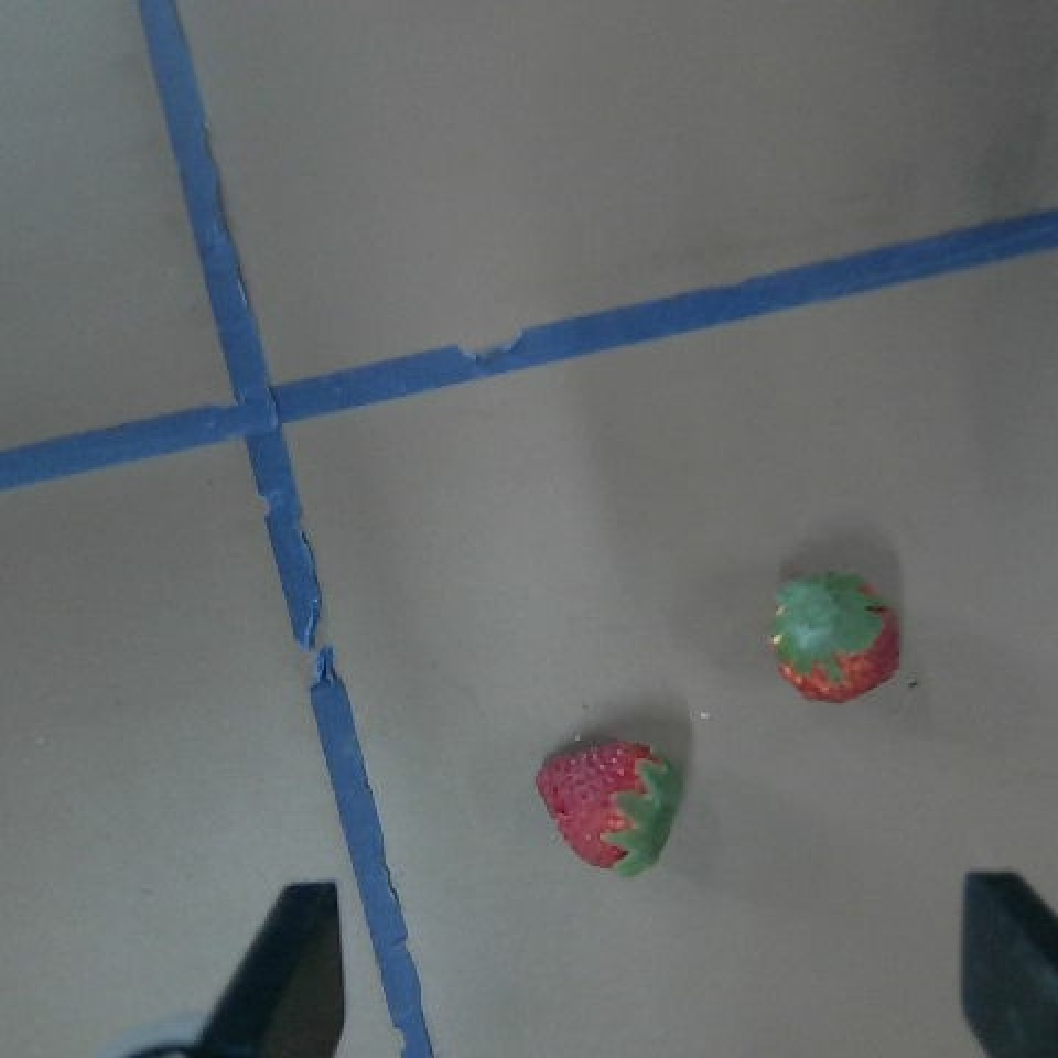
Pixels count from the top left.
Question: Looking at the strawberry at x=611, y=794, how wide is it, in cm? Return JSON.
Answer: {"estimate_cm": 3.3}

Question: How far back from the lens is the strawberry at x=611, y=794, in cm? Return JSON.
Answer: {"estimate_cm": 24.6}

